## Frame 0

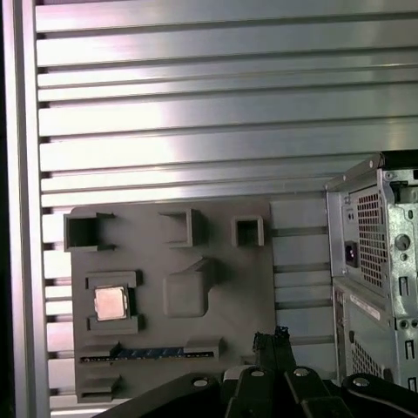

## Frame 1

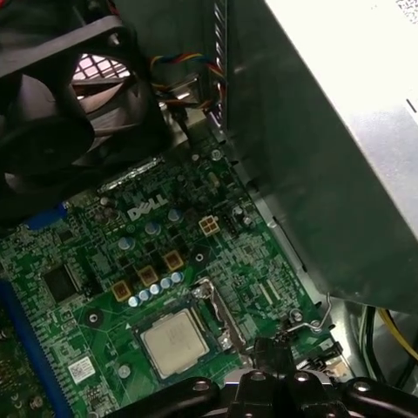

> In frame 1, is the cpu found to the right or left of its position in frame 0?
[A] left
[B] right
[B] right
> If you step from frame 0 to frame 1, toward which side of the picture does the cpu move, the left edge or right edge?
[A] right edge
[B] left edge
[A] right edge
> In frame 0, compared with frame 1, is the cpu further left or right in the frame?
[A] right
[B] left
[B] left
